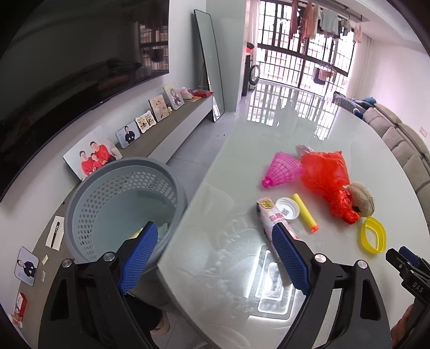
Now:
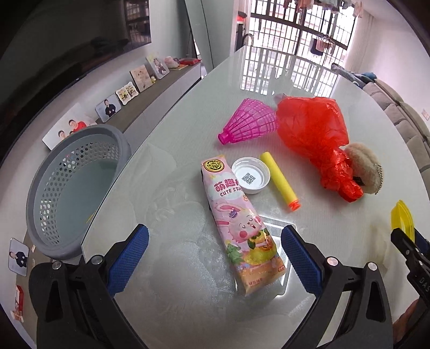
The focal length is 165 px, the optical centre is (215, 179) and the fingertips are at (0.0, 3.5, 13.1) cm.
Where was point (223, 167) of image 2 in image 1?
[272, 205]
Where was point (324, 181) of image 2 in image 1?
[332, 211]
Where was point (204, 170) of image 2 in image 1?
[261, 207]
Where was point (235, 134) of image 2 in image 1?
[274, 180]
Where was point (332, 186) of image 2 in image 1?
[338, 214]
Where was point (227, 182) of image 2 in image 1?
[277, 215]
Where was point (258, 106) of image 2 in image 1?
[290, 159]
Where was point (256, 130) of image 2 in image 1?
[289, 177]
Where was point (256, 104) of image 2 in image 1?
[288, 158]
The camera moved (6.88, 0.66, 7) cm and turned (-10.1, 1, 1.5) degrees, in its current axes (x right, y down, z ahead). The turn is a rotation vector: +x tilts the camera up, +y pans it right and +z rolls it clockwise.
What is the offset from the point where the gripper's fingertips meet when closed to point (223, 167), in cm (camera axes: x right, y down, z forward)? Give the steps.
Match in image 1: (272, 205)
Lens distortion: too large to triangulate
Depth ≈ 15.2 cm
Right of the camera = (x - centre x) · depth / focal length = (223 - 215) · 15.2 / 165 = 0.7 cm
Down from the camera = (y - centre y) · depth / focal length = (167 - 179) · 15.2 / 165 = -1.1 cm
Offset = (right, down, depth) - fingertips = (0.7, -1.1, 15.2) - (0.0, 3.5, 13.1) = (0.7, -4.6, 2.1) cm
Between the fingers? no
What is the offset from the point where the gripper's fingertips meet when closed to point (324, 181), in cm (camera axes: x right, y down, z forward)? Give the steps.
Match in image 1: (332, 211)
Lens distortion: too large to triangulate
Depth ≈ 15.6 cm
Right of the camera ≈ 12.2 cm
Down from the camera ≈ 0.2 cm
Offset = (right, down, depth) - fingertips = (12.2, 0.2, 15.6) - (0.0, 3.5, 13.1) = (12.2, -3.3, 2.5) cm
Between the fingers? no
